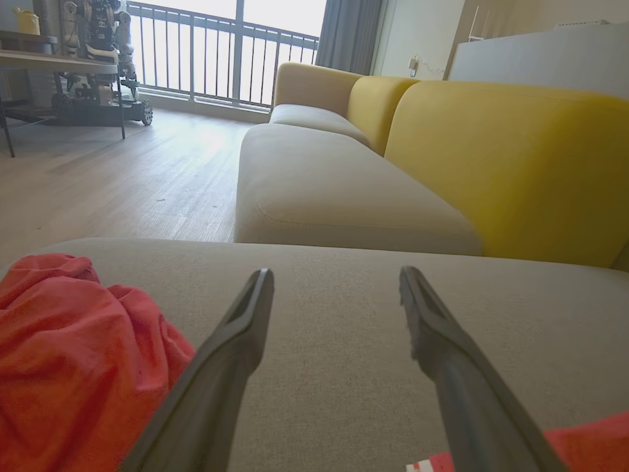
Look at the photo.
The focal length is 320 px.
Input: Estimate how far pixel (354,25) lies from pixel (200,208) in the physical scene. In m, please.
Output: approximately 2.87 m
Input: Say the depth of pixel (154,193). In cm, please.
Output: approximately 148 cm
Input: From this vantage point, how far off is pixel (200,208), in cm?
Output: approximately 141 cm
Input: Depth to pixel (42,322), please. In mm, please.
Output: approximately 206 mm
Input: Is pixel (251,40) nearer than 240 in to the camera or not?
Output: yes
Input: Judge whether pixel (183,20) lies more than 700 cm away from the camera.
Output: no
